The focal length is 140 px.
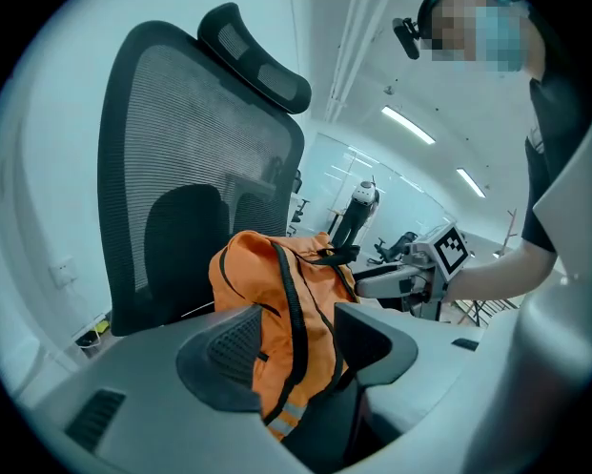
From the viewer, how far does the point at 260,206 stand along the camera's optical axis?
0.369 m

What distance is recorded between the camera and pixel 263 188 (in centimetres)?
36.7

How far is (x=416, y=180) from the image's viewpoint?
3.140 m

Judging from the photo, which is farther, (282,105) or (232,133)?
(282,105)

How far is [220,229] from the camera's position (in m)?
0.282

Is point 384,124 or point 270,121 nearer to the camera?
point 270,121

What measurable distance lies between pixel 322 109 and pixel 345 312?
13.697 ft

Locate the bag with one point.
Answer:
[276,291]

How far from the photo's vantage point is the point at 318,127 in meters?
3.000

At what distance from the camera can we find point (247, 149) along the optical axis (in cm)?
29.6

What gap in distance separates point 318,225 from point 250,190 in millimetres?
3470

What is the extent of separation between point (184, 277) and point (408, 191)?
182.93 inches

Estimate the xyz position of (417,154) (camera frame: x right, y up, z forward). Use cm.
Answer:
(325.1, 221.8, 288.1)

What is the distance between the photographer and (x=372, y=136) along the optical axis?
2.926m

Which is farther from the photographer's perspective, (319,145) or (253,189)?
(319,145)

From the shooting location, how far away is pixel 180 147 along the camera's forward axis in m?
0.179

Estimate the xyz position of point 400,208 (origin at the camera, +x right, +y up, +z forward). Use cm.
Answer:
(286.5, 78.8, 339.8)

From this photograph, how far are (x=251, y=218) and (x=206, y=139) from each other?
20.0cm
